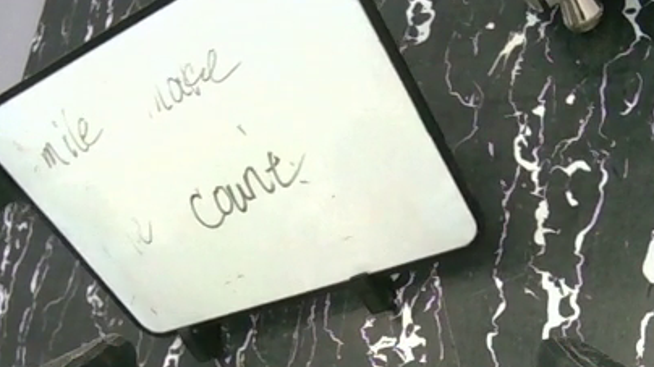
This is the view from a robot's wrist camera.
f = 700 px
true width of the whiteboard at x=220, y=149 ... 20.2 centimeters
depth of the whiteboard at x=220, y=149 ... 42.7 centimeters
